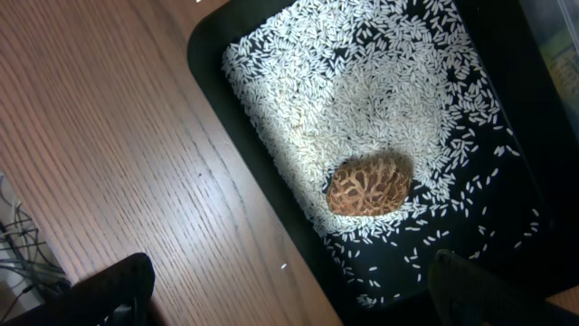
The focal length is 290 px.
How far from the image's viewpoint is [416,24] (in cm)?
20.5

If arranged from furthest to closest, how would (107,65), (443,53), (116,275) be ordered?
(107,65)
(443,53)
(116,275)

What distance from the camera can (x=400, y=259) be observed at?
24.2 centimetres

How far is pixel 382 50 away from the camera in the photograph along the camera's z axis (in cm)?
21.0

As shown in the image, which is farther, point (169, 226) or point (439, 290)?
point (169, 226)

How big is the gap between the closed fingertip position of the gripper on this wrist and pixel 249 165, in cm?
14.1

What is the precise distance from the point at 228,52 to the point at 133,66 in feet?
0.253

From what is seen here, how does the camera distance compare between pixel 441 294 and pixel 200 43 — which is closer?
pixel 441 294

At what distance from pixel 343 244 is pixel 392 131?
3.90 inches

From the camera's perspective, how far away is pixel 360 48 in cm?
21.1

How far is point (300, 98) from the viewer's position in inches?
8.69

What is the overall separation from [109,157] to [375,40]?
0.757ft

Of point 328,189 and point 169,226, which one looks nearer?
point 328,189

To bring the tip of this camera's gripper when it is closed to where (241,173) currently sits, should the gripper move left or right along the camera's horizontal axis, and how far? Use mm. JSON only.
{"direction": "left", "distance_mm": 40}

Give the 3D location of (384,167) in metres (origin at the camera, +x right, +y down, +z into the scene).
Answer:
(0.066, 0.003, 0.209)

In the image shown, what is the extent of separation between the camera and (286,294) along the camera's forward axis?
0.258 metres

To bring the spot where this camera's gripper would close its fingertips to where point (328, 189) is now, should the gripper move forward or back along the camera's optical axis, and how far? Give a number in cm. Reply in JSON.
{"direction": "forward", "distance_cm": 12.5}

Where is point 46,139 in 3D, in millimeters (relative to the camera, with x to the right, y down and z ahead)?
(-207, -21, 245)

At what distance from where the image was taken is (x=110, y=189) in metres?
0.250

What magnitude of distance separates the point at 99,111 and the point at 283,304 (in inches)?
8.88

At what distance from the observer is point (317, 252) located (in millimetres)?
241

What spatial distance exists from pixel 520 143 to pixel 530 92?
0.123ft

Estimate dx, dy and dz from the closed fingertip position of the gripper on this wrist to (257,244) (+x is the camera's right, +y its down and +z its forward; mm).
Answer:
(-28, 35, 155)

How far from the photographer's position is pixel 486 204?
22.7 cm

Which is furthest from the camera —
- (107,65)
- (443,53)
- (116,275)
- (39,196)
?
(39,196)

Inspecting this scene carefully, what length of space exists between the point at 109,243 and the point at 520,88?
349 millimetres

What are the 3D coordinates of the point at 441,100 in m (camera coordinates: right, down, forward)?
(0.109, -0.046, 0.214)
